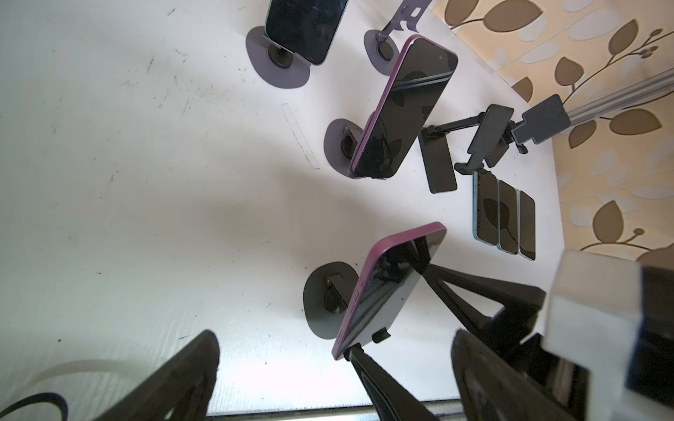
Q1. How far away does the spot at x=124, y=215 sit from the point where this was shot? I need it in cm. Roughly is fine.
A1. 21 cm

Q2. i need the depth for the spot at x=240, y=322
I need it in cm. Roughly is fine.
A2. 24 cm

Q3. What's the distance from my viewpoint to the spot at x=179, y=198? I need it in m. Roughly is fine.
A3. 0.23 m

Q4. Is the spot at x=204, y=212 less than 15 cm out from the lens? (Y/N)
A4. N

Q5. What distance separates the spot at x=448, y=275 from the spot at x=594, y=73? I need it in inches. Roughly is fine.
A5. 33 in

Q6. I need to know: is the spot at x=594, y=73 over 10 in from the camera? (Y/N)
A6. Y

